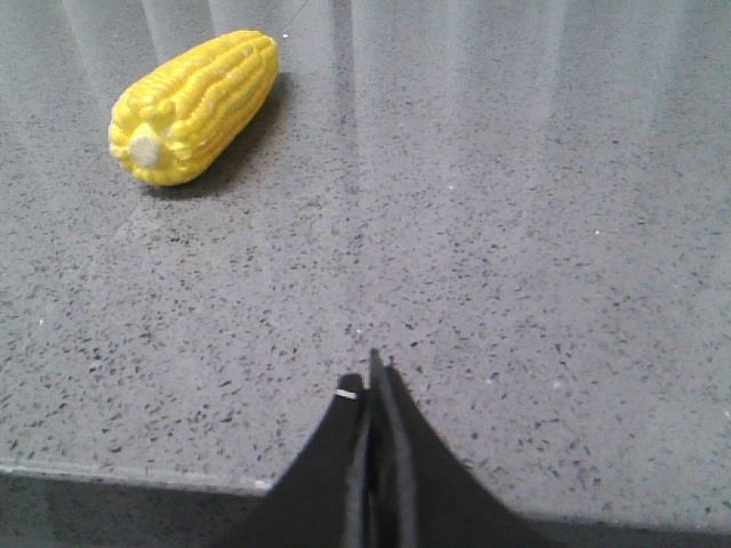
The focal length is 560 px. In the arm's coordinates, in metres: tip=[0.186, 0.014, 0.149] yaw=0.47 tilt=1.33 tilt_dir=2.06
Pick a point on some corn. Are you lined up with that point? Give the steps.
Corn: pixel (176, 119)
Spot straight below the gripper: (386, 525)
Offset right in the picture: about -0.086 m
Offset up in the picture: about 0.166 m
Picture right, in the arm's axes = (cos(yaw), sin(yaw)) = (cos(0.47), sin(0.47)) = (0.892, 0.453)
Picture up, in the arm's axes = (-sin(yaw), cos(yaw)) = (-0.453, 0.892)
Move = offset right * picture right + offset up * picture up = -0.086 * (0.892, 0.453) + 0.166 * (-0.453, 0.892) = (-0.152, 0.109) m
New position = tip + move = (0.186, 0.014) + (-0.152, 0.109) = (0.034, 0.123) m
Distance to move = sqrt((-0.152)^2 + 0.109^2) = 0.187 m
Lined up (within 0.02 m)? 0.187 >= 0.02, so no
